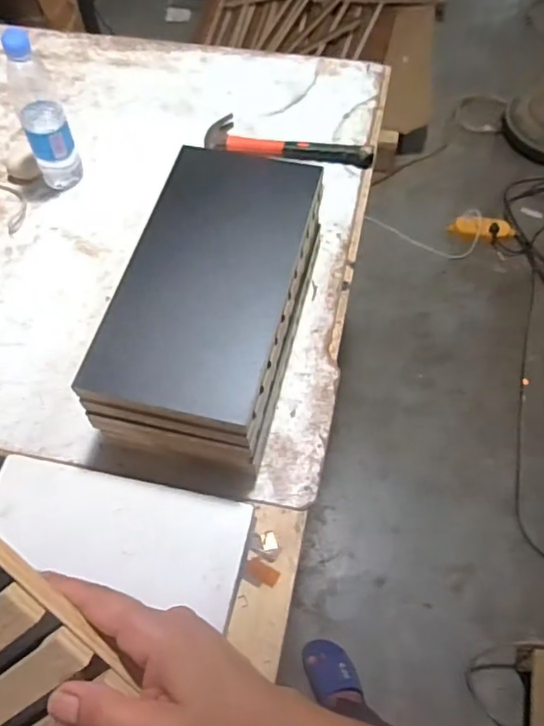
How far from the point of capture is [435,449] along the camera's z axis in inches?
58.71

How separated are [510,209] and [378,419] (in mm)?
877

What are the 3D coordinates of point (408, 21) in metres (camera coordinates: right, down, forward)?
(0.492, -1.215, 2.157)

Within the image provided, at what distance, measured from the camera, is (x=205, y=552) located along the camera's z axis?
1.882 ft

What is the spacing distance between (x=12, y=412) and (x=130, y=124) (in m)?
0.525

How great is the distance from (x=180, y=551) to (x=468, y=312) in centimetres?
131.5

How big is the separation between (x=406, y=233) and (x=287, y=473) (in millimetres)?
1279

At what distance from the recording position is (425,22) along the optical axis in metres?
2.145

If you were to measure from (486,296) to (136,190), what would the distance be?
115.6cm

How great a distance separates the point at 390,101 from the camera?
84.24 inches

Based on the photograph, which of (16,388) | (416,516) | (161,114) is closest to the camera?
(16,388)

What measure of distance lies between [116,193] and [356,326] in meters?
0.867

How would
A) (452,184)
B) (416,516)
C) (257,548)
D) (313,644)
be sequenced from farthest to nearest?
1. (452,184)
2. (416,516)
3. (313,644)
4. (257,548)

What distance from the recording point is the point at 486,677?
115.2 cm

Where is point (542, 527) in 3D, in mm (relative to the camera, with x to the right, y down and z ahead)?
(695, 427, 1372)

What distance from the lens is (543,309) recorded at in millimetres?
1669

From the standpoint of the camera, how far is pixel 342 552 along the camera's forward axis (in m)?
1.345

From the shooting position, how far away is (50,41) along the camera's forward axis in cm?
107.3

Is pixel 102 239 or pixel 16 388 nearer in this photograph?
pixel 16 388

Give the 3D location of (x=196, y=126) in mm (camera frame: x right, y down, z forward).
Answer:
(-121, -367, 921)

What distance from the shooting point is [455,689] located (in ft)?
3.805

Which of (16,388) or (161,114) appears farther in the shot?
(161,114)

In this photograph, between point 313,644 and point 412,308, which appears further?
point 412,308
